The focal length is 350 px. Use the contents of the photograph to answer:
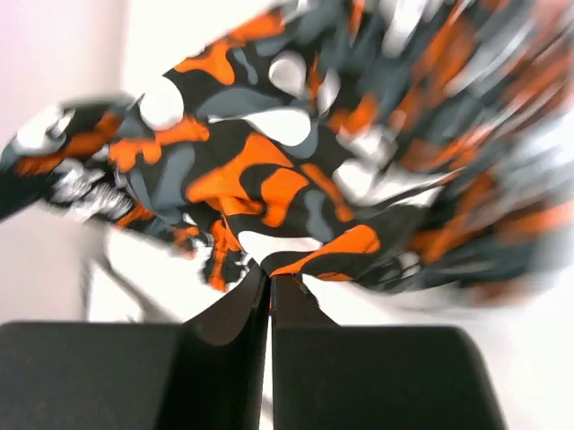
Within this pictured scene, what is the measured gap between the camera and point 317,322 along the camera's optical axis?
0.078 metres

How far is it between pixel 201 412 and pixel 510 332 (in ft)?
1.201

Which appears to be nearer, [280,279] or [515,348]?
[280,279]

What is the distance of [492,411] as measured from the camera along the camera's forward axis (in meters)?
0.029

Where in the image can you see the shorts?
(305, 193)

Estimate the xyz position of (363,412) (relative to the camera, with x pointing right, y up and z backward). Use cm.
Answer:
(0.6, -1.6, -2.9)

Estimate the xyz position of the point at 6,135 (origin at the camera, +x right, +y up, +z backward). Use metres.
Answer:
(-0.475, 0.143, -0.587)

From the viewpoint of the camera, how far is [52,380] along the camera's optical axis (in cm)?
3.0

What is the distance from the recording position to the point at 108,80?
2.233 feet

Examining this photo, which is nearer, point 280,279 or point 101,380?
point 101,380

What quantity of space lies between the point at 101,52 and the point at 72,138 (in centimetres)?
53.5

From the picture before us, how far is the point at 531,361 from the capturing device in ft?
1.039

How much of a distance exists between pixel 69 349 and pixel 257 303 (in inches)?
2.49

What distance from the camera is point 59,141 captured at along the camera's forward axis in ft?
0.766

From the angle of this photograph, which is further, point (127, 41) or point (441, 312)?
point (127, 41)

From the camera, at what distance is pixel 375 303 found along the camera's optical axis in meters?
0.378

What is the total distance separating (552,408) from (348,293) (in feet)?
0.677

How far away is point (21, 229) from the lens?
656 millimetres
